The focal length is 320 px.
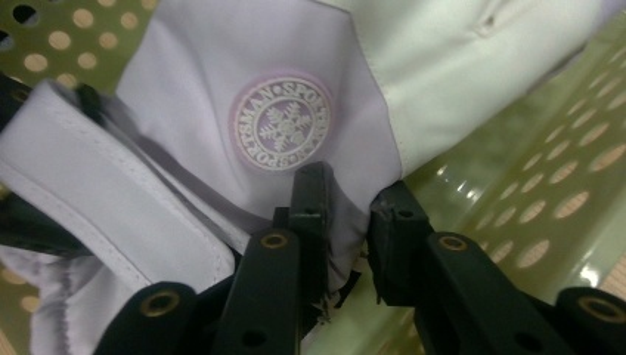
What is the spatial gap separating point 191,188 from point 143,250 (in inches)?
0.85

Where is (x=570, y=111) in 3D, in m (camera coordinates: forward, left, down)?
(0.131, -0.106, -0.027)

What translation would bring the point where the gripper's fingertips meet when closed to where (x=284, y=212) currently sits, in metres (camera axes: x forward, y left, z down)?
(-0.024, 0.017, 0.003)

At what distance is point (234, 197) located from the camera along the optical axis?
0.096 metres

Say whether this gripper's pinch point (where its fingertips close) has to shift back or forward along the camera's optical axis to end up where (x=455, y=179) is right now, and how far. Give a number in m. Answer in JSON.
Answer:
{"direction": "forward", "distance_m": 0.028}

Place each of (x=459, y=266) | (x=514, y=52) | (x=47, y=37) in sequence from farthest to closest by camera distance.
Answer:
(x=47, y=37) > (x=514, y=52) > (x=459, y=266)

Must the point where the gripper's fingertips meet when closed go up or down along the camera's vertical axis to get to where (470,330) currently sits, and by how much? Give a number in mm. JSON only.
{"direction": "down", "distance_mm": 18}

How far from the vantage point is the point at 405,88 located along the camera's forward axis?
0.083 meters

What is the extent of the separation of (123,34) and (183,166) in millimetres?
123

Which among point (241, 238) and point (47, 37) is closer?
point (241, 238)

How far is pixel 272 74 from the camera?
0.085 meters

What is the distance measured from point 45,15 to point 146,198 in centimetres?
12.6

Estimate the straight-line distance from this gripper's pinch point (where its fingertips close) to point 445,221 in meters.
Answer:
0.056

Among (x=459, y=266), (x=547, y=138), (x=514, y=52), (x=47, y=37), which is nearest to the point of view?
(x=459, y=266)

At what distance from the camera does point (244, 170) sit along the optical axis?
0.309 ft

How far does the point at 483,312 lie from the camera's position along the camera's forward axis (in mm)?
50

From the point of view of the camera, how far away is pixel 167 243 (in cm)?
8.6

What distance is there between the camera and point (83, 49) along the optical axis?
0.163 m

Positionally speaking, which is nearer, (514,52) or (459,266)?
(459,266)

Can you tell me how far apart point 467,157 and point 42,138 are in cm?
15.3

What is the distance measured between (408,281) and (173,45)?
8.9 cm

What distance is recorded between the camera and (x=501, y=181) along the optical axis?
0.138m

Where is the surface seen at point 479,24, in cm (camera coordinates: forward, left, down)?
(8.0, -4.2, -3.8)

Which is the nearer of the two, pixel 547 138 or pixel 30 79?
pixel 547 138

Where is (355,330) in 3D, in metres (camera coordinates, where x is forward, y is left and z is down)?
(0.132, -0.018, 0.063)

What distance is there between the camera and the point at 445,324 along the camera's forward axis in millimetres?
64
